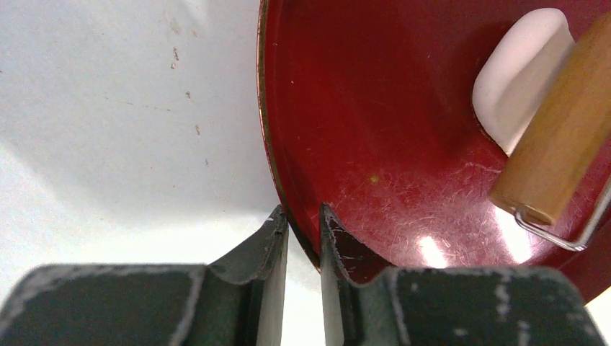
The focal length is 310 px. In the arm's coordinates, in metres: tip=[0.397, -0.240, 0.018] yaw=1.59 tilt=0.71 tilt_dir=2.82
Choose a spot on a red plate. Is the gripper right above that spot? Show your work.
Red plate: pixel (382, 151)
Spot straight below the gripper: (304, 212)
Offset right in the picture ≈ 0.042 m
Offset up in the picture ≈ 0.027 m
Picture right, in the arm's axes = (cos(yaw), sin(yaw)) = (cos(1.59), sin(1.59)) = (-0.019, 1.000)
Picture up, in the arm's axes = (-sin(yaw), cos(yaw)) = (-1.000, -0.019)
Move = offset right × picture right + offset up × picture up = 0.042 × (-0.019, 1.000) + 0.027 × (-1.000, -0.019) = (-0.028, 0.041) m
New position = tip + move = (0.397, -0.240) + (-0.028, 0.041) = (0.369, -0.199) m
Length of the move = √((-0.028)² + 0.041²) = 0.050 m
Lined up (within 0.02 m)? 0.050 ≥ 0.02, so no
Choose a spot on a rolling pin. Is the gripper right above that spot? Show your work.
Rolling pin: pixel (567, 131)
Spot straight below the gripper: (304, 212)
Offset right in the picture ≈ 0.111 m
Offset up in the picture ≈ 0.038 m
Picture right, in the arm's axes = (cos(yaw), sin(yaw)) = (cos(1.59), sin(1.59)) = (-0.019, 1.000)
Picture up, in the arm's axes = (-sin(yaw), cos(yaw)) = (-1.000, -0.019)
Move = offset right × picture right + offset up × picture up = 0.111 × (-0.019, 1.000) + 0.038 × (-1.000, -0.019) = (-0.040, 0.110) m
New position = tip + move = (0.397, -0.240) + (-0.040, 0.110) = (0.357, -0.130) m
Length of the move = √((-0.040)² + 0.110²) = 0.117 m
Lined up (within 0.02 m)? 0.117 ≥ 0.02, so no
